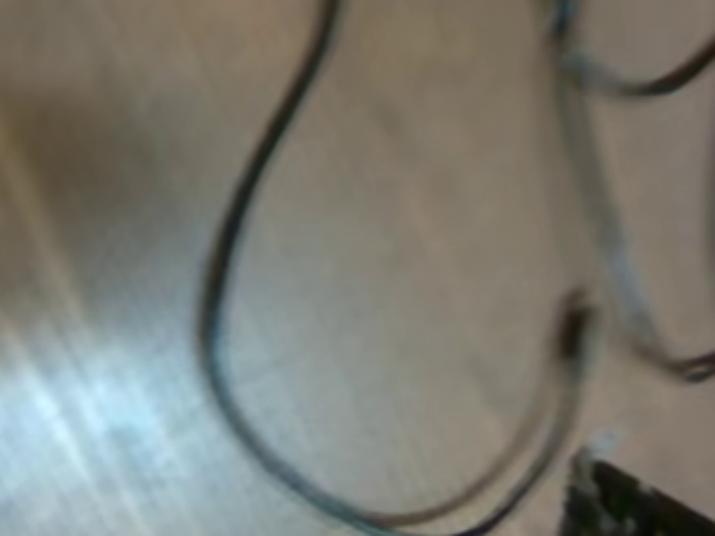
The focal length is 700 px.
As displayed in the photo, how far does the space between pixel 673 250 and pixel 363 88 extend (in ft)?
0.59

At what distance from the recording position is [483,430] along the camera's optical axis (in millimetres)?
290

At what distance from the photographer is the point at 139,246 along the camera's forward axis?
0.20 m

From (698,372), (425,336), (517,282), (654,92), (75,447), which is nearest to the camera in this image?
(75,447)

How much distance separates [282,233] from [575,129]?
5.59 inches

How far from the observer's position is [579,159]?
30.6cm

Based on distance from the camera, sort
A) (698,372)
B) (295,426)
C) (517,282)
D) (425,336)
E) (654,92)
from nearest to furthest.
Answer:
1. (295,426)
2. (425,336)
3. (517,282)
4. (654,92)
5. (698,372)

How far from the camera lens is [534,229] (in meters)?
0.29

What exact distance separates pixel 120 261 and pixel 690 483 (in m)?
0.30

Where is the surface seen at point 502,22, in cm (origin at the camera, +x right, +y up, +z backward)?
(5.5, 9.5, -27.7)

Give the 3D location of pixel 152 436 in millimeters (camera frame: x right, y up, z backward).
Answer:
(-65, -53, -213)

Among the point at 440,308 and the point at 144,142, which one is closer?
the point at 144,142

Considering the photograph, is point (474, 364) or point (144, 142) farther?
point (474, 364)

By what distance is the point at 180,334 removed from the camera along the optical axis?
0.21 metres

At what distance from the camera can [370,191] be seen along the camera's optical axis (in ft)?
0.82

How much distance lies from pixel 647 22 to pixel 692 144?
6.1 cm

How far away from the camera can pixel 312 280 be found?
240 millimetres

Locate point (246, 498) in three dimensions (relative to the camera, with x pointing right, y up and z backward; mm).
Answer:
(-38, -78, -233)

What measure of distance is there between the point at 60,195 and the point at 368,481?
0.495 feet

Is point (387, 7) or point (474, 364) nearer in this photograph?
point (387, 7)

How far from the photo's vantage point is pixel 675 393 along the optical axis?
0.35m

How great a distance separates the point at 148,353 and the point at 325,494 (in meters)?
0.09

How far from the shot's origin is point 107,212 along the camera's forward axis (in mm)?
198
